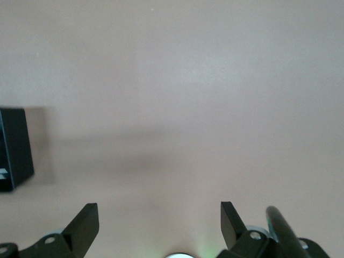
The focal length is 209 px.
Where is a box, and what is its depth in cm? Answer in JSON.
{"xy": [13, 148], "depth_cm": 57.3}
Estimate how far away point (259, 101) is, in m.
0.63
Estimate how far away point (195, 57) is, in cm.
61.3
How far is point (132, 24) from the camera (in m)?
0.60
